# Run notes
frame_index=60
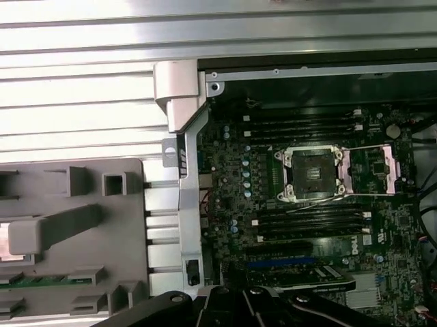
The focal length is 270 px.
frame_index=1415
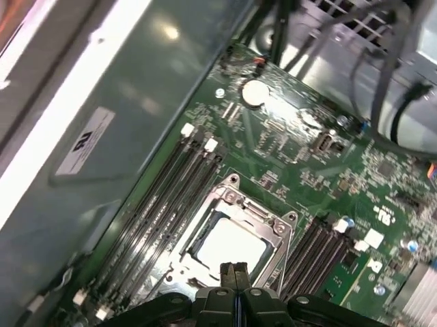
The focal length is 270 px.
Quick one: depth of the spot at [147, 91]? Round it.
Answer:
In camera coordinates, the spot at [147, 91] has a depth of 13 cm.
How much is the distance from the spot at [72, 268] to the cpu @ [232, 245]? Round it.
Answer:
The cpu @ [232, 245] lies at a distance from the spot at [72, 268] of about 12 cm.
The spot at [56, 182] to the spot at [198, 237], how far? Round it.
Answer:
Measured in 3D, the distance from the spot at [56, 182] to the spot at [198, 237] is 13 cm.
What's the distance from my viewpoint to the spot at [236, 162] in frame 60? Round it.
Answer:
The spot at [236, 162] in frame 60 appears at a camera distance of 36 cm.
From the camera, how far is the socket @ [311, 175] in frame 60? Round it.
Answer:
The camera is separated from the socket @ [311, 175] in frame 60 by 36 cm.
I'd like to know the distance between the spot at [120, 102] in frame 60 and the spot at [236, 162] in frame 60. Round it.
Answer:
From the spot at [120, 102] in frame 60 to the spot at [236, 162] in frame 60 it is 18 cm.
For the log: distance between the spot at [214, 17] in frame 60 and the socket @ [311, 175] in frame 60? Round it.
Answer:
The direct distance between the spot at [214, 17] in frame 60 and the socket @ [311, 175] in frame 60 works out to 26 cm.
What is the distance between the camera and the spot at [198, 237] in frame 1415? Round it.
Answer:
The z-distance from the camera to the spot at [198, 237] in frame 1415 is 21 cm.
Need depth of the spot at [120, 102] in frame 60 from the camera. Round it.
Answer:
From where the picture was taken, the spot at [120, 102] in frame 60 is about 38 cm away.
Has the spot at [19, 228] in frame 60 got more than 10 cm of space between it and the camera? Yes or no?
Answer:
Yes
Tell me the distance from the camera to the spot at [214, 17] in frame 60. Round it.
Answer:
The spot at [214, 17] in frame 60 sits 38 cm from the camera.
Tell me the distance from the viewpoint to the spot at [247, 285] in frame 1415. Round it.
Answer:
The distance from the camera to the spot at [247, 285] in frame 1415 is 12 cm.
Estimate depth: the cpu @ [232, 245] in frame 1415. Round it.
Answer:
Relative to the camera, the cpu @ [232, 245] in frame 1415 sits at a depth of 21 cm.
